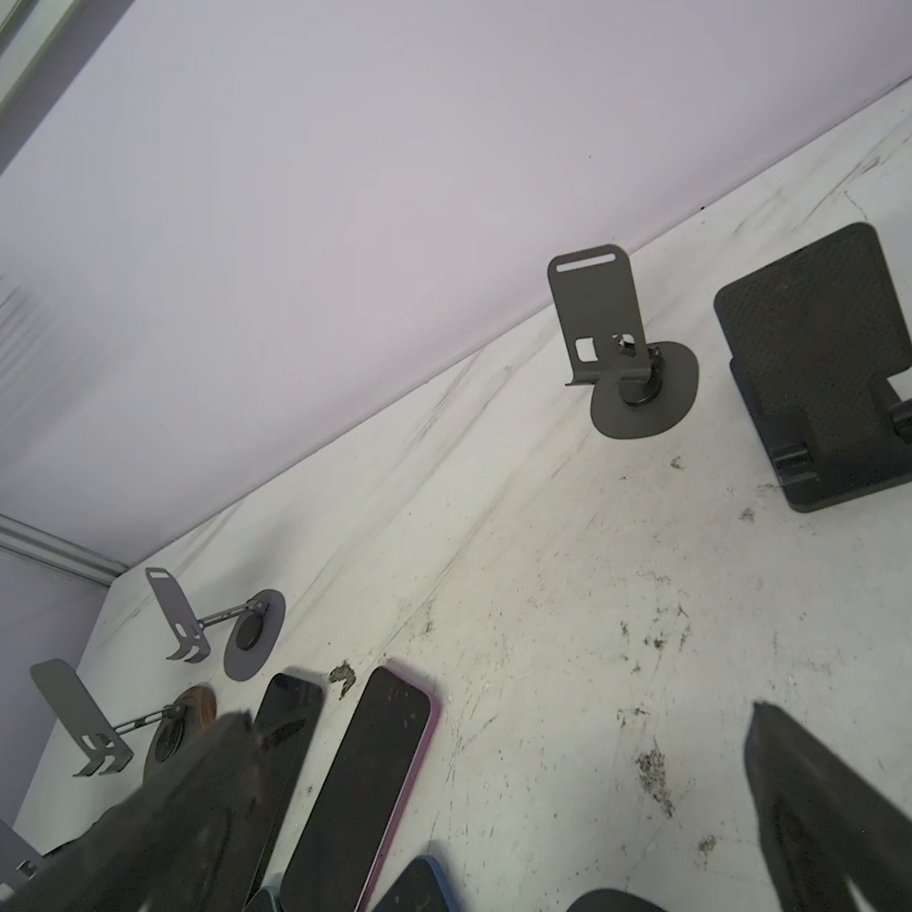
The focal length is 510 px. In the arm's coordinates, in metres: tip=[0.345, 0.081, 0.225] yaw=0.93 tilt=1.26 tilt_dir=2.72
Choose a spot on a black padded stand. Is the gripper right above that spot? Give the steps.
Black padded stand: pixel (813, 324)
Where the gripper would land: (758, 842)
Error right in the picture ≈ 0.102 m
Error up in the picture ≈ 0.169 m
Picture right, in the arm's axes = (cos(yaw), sin(yaw)) = (cos(0.93), sin(0.93)) = (0.598, 0.802)
Picture up, in the arm's axes = (-sin(yaw), cos(yaw)) = (-0.802, 0.598)
Move = error right × picture right + error up × picture up = 0.102 × (0.598, 0.802) + 0.169 × (-0.802, 0.598) = (-0.075, 0.183) m
New position = tip + move = (0.345, 0.081) + (-0.075, 0.183) = (0.270, 0.264) m
Length of the move = √((-0.075)² + 0.183²) = 0.198 m
Lined up (within 0.02 m)? 0.198 ≥ 0.02, so no
